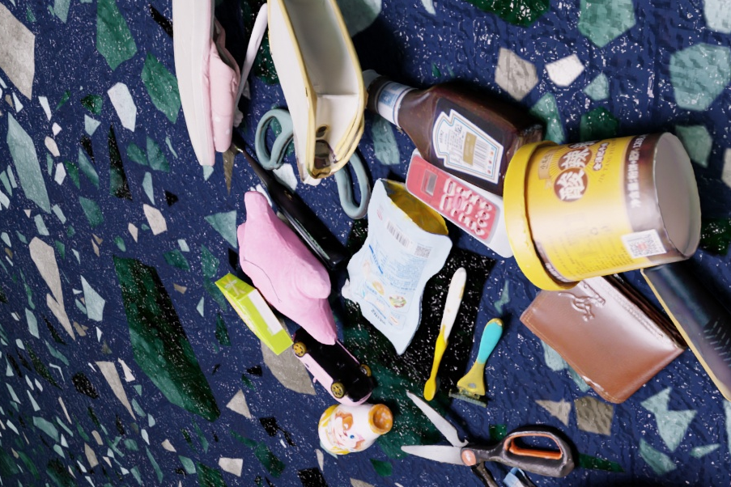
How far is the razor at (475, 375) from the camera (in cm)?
76.2
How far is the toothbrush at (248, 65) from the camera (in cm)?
83.5
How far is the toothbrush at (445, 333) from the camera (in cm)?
79.8
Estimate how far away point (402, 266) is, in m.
0.774
